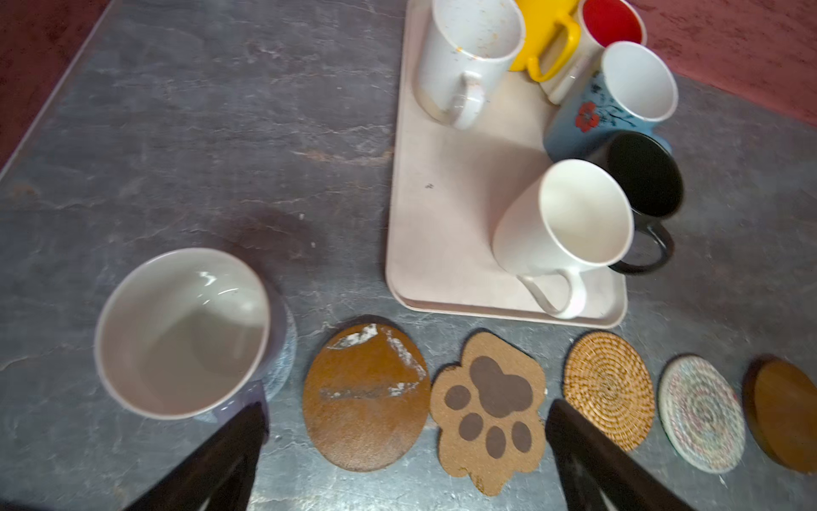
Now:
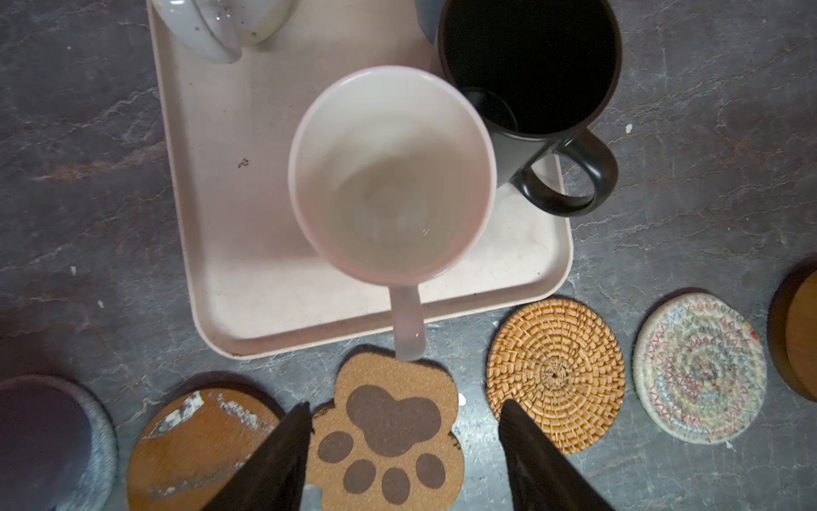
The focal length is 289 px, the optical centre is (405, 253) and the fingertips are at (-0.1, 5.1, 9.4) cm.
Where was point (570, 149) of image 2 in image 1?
[651, 231]
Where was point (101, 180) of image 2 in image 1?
[336, 167]
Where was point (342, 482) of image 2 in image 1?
[458, 427]
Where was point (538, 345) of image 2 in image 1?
[599, 362]
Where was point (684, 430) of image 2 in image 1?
[693, 456]
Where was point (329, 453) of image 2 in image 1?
[453, 401]
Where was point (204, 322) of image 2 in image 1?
[389, 277]
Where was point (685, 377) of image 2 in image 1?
[693, 415]
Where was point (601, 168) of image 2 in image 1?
[667, 247]
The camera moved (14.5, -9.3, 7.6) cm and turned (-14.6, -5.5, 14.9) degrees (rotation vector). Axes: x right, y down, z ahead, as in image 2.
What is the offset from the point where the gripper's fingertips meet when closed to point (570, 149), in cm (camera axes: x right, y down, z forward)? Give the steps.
Match in image 1: (651, 231)
Lens distortion: small
Corrected for the turn = (651, 231) rotated by (14.6, 5.5, -14.9) degrees = (702, 67)
Parallax in x = 702 - 570 = 132 px
Pixels from centre = 702 - 405 = 297 px
Depth = (focal length * move right - pixels from centre * move ahead) / parallax = (289 * 14.5 - 297 * 7.6) / 132 = (4190.5 - 2257.2) / 132 = 1933.3 / 132 = 14.6 cm
Right of the camera ≈ 8.4 cm
Down from the camera ≈ -4.9 cm
From the fingertips = (right, down, depth) - fingertips = (8.4, -4.9, 14.6) - (-0.1, 5.1, 9.4) = (8.5, -10.0, 5.2) cm
Between the fingers? no
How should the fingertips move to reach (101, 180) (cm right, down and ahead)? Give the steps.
Match in image 1: (336, 167)
Lens distortion: small
Corrected for the turn = (336, 167) rotated by (14.6, 5.5, -14.9) degrees = (327, 102)
Parallax in x = 327 - 101 = 226 px
Pixels from centre = 327 - 405 = -78 px
Depth = (focal length * move right - pixels from centre * move ahead) / parallax = (289 * 14.5 - (-78) * 7.6) / 226 = (4190.5 - (-592.8)) / 226 = 4783.3 / 226 = 21.2 cm
Right of the camera ≈ -22.4 cm
Down from the camera ≈ -5.0 cm
From the fingertips = (right, down, depth) - fingertips = (-22.4, -5.0, 21.2) - (-0.1, 5.1, 9.4) = (-22.3, -10.1, 11.8) cm
Between the fingers? no
